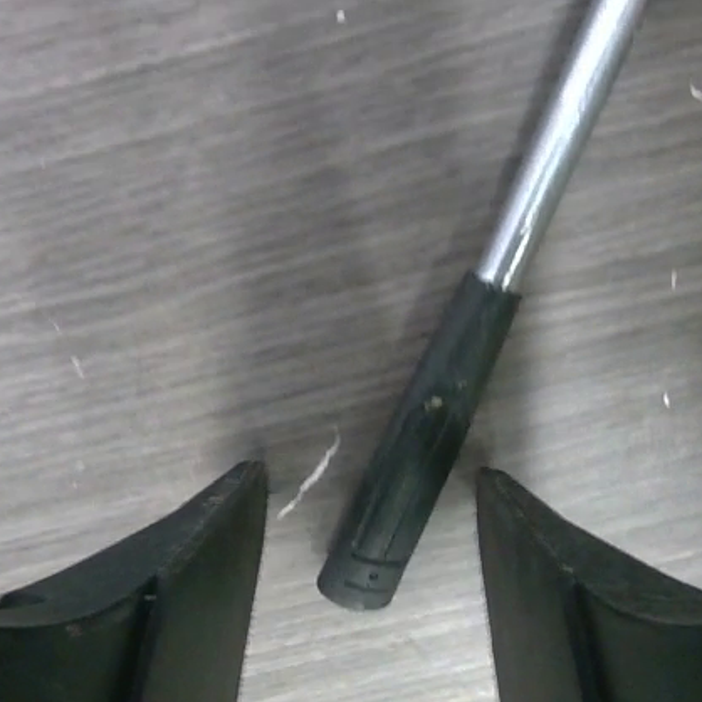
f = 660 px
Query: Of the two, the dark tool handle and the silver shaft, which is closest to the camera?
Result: The silver shaft.
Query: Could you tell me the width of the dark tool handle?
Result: Around 1.6 centimeters.
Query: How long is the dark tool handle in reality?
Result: Around 7.8 centimeters.
